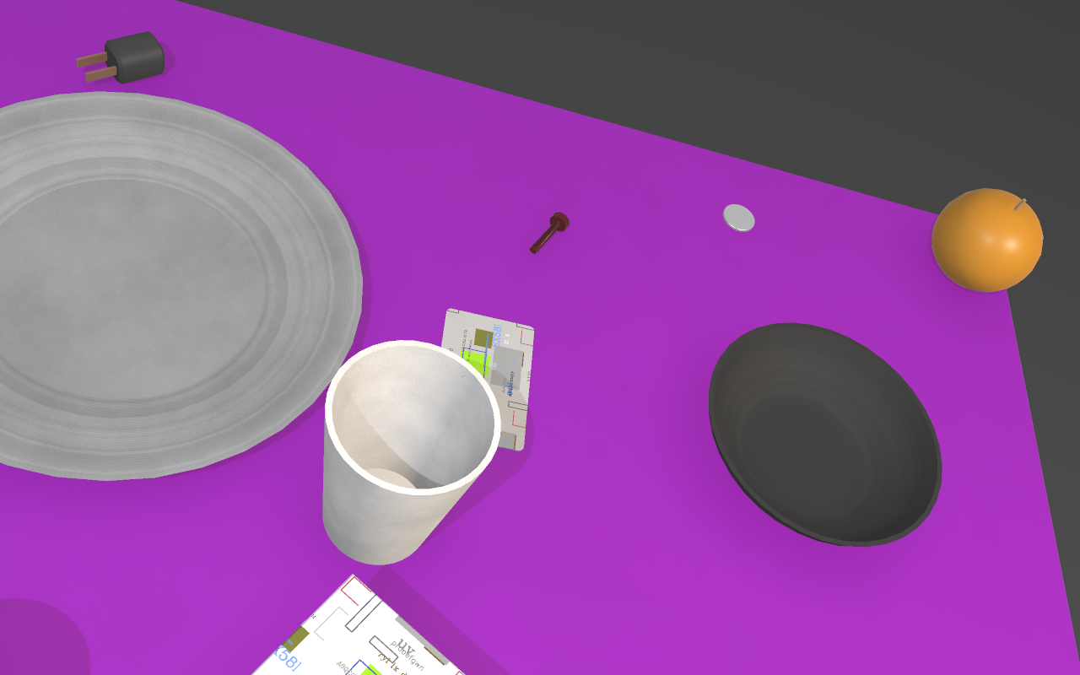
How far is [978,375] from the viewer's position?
0.767 meters

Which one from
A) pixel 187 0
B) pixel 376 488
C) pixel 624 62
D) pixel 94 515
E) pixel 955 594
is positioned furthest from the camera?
pixel 624 62

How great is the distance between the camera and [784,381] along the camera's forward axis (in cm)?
70.5

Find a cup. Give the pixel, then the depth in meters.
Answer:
[404, 442], 0.581 meters

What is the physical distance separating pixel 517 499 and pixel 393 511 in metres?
0.125

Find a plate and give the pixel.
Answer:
(160, 286)

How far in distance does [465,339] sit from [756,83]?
1.493 metres

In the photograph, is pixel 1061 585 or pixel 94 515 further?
pixel 1061 585

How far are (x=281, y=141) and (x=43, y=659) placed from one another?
13.40 inches

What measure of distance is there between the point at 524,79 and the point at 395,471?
53.15 inches

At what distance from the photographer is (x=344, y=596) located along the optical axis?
49.8cm

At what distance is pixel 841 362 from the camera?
2.325ft

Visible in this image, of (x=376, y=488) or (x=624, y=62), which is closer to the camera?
(x=376, y=488)

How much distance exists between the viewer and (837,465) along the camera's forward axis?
68.5cm

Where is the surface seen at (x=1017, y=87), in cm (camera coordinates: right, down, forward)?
(94.0, -49.3, 224.5)

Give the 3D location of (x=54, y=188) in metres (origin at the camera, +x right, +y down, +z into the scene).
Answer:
(-0.272, -0.084, 0.639)

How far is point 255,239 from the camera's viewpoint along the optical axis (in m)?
0.657

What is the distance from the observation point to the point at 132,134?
665 millimetres

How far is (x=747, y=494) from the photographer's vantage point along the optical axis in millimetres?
623
